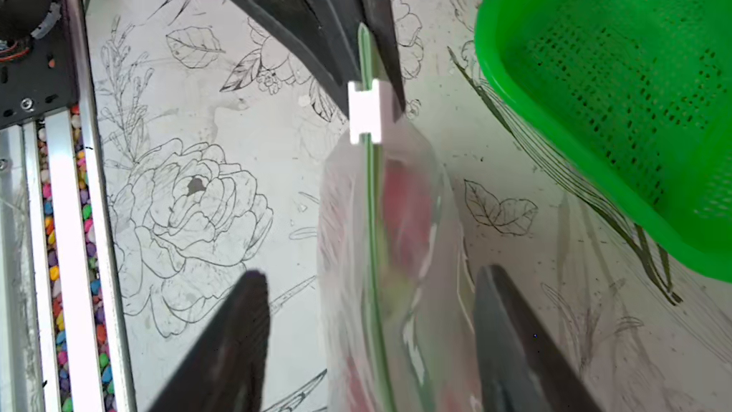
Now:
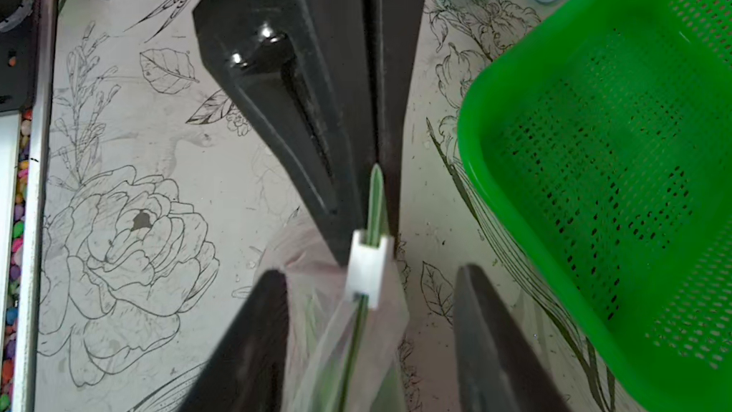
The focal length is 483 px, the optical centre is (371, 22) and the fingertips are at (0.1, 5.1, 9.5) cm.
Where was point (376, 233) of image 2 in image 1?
[370, 77]
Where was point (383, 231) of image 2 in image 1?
[378, 77]
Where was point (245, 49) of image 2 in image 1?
out of view
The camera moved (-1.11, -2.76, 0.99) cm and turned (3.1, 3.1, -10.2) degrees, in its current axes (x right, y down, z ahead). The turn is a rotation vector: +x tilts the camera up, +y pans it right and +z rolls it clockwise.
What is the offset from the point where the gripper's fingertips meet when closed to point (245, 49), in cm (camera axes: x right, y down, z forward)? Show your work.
In image 1: out of view, so can't triangulate
Depth: about 13.8 cm
Right of the camera = (x - centre x) * depth / focal length = (245 - 371) * 13.8 / 483 = -3.6 cm
Down from the camera = (y - centre y) * depth / focal length = (49 - 22) * 13.8 / 483 = 0.8 cm
Offset = (right, down, depth) - fingertips = (-3.6, 0.8, 13.8) - (0.1, 5.1, 9.5) = (-3.7, -4.3, 4.3) cm
If I closed now, would that point be between the fingertips? no
